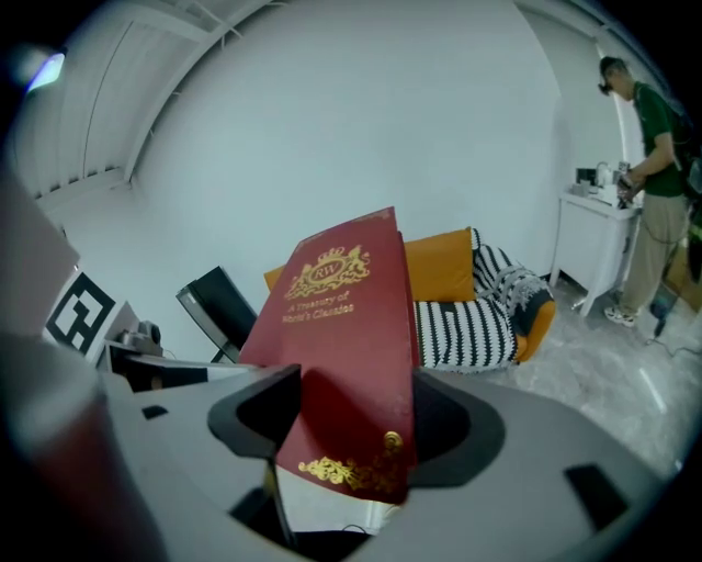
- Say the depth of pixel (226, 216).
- Around 1.077m
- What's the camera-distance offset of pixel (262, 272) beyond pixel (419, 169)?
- Around 0.524m
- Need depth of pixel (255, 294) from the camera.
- Around 1.464m
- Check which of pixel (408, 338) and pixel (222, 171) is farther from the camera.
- Pixel (222, 171)
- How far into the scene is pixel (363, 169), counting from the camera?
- Around 0.846m
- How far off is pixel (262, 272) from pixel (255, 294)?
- Around 0.299m
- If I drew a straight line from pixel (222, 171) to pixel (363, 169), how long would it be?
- Around 1.038m
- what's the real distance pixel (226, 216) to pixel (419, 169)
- Around 1.418m
